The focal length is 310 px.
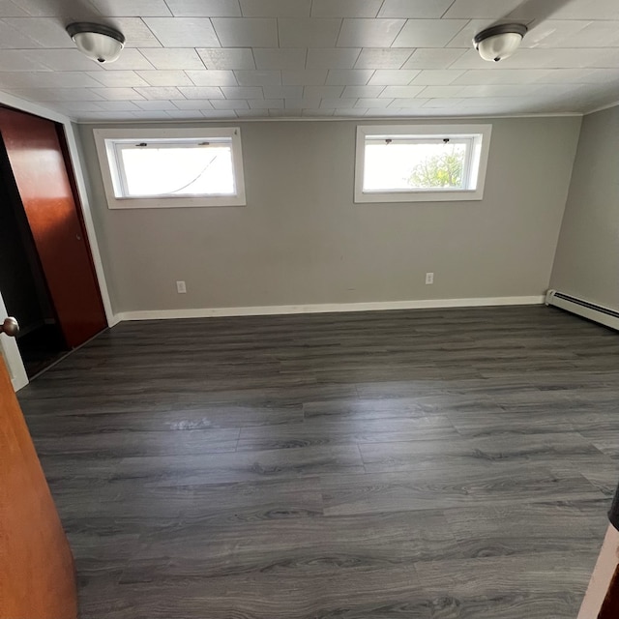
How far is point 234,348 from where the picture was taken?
284 cm

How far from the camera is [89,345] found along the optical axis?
3.00 m

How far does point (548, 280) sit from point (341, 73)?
3390 mm

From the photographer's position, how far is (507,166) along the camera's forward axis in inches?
132

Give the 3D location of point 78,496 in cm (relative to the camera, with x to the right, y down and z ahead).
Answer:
(-105, 85, 140)

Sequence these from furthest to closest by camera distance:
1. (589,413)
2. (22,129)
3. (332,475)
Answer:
(22,129) → (589,413) → (332,475)

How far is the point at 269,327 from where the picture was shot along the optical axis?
3320 mm

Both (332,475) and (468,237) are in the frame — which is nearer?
(332,475)

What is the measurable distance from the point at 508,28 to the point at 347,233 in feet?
6.89

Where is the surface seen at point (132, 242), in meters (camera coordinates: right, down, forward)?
(-1.96, -0.74, 3.40)

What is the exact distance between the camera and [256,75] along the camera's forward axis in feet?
6.87

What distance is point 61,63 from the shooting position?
1.85 m

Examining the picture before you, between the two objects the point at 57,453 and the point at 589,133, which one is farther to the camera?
the point at 589,133

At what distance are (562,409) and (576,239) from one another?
243cm

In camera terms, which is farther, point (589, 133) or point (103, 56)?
point (589, 133)

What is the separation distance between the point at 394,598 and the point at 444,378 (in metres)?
1.50

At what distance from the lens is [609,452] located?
1.57 m

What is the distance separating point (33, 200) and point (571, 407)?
4240 millimetres

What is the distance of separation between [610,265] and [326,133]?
122 inches

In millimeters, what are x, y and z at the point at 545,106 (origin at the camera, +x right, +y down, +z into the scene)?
(2281, -1954, 2977)

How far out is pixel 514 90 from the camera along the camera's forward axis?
2.50 meters

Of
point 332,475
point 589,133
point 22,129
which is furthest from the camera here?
point 589,133

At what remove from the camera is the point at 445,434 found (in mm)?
1718
